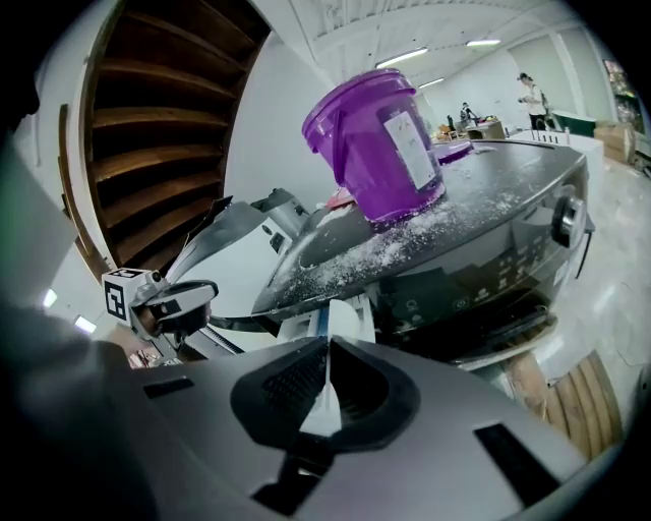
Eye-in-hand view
Query: Taking depth into account, what's the distance between the purple bucket at pixel (382, 141) and point (389, 291)?
Result: Straight line: 15.5 centimetres.
Query: camera distance: point (286, 246) less than the purple bucket at pixel (382, 141)?
Result: nope
Query: Point (275, 178) or point (345, 199): which one is nearer the camera?
Result: Point (345, 199) is in front.
Query: Say the depth of point (203, 213).
Result: 128.8 centimetres.
